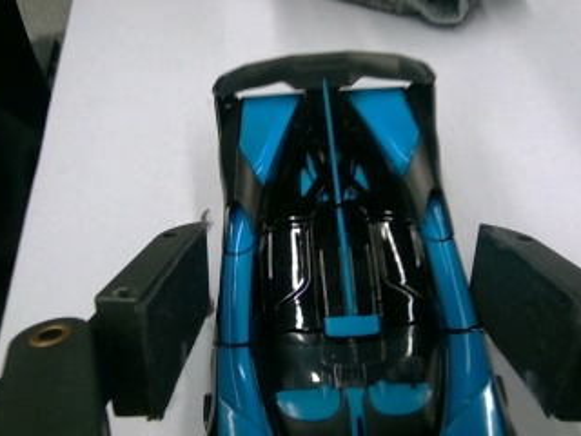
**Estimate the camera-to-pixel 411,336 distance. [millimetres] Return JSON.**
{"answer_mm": 76}

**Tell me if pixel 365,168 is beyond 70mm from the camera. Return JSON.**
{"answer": true}

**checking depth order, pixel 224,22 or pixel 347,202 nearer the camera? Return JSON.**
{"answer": "pixel 347,202"}

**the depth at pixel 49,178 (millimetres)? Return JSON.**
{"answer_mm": 151}

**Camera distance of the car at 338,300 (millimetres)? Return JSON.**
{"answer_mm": 75}

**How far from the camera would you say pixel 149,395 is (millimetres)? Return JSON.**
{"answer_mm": 67}

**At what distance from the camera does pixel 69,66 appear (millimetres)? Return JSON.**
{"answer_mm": 182}

